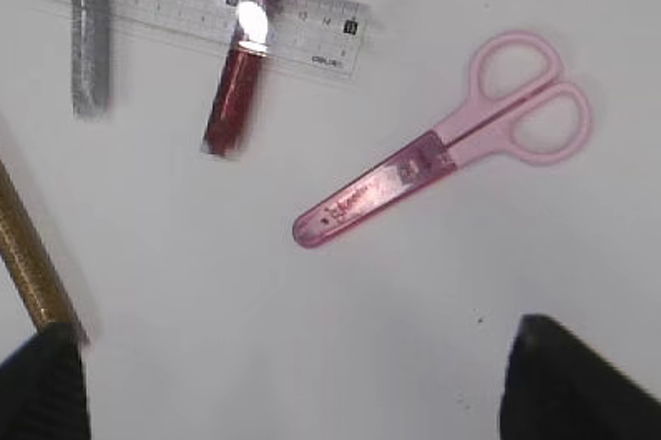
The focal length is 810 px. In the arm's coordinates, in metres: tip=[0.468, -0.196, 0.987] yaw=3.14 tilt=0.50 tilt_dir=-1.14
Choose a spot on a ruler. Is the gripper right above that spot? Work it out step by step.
Ruler: at (306, 29)
Going straight down, the gripper lands at: (397, 245)
Gap right in the image ≈ -0.034 m
Gap up in the image ≈ 0.086 m
Image right, in the arm's axes = (cos(yaw), sin(yaw)) = (cos(3.14), sin(3.14)) = (-1.000, 0.002)
Image up, in the arm's axes = (-sin(yaw), cos(yaw)) = (-0.002, -1.000)
Move = gap right × image right + gap up × image up = -0.034 × (-1.000, 0.002) + 0.086 × (-0.002, -1.000) = (0.034, -0.086) m
Target = tip + move = (0.468, -0.196) + (0.034, -0.086) = (0.502, -0.282) m
Length of the move = √(0.034² + (-0.086)²) = 0.092 m
Lined up (within 0.02 m)? 0.092 ≥ 0.02, so no
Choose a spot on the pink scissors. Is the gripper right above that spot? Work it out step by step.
Pink scissors: at (477, 132)
Going straight down, the gripper lands at: (397, 245)
Gap right in the image ≈ 0.032 m
Gap up in the image ≈ 0.044 m
Image right, in the arm's axes = (cos(yaw), sin(yaw)) = (cos(3.14), sin(3.14)) = (-1.000, 0.002)
Image up, in the arm's axes = (-sin(yaw), cos(yaw)) = (-0.002, -1.000)
Move = gap right × image right + gap up × image up = 0.032 × (-1.000, 0.002) + 0.044 × (-0.002, -1.000) = (-0.032, -0.044) m
Target = tip + move = (0.468, -0.196) + (-0.032, -0.044) = (0.436, -0.240) m
Length of the move = √((-0.032)² + (-0.044)²) = 0.054 m
Lined up (within 0.02 m)? 0.054 ≥ 0.02, so no
